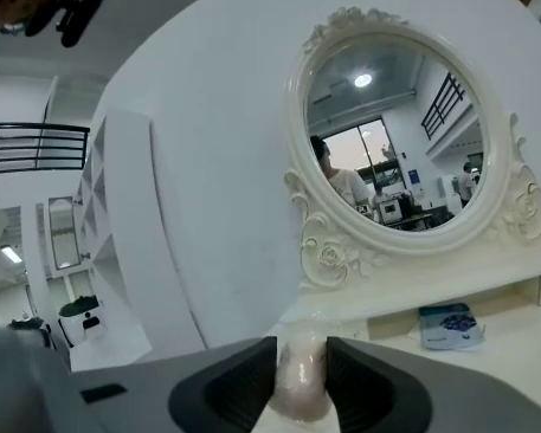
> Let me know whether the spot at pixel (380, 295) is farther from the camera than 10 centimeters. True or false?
true
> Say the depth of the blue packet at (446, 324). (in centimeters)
20.2 centimeters
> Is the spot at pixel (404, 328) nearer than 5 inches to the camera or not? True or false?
false
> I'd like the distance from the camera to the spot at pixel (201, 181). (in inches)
27.2 inches
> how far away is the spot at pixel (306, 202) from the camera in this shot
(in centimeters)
43.8 centimeters
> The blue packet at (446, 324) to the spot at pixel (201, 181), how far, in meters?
0.844 meters
